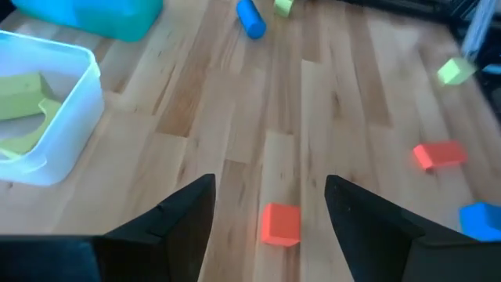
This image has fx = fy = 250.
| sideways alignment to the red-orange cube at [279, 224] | right 1.4 cm |
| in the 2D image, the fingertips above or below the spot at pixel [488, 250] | above |
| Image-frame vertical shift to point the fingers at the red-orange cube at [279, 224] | down |
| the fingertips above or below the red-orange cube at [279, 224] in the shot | above |
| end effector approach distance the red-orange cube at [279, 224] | 9.2 cm |
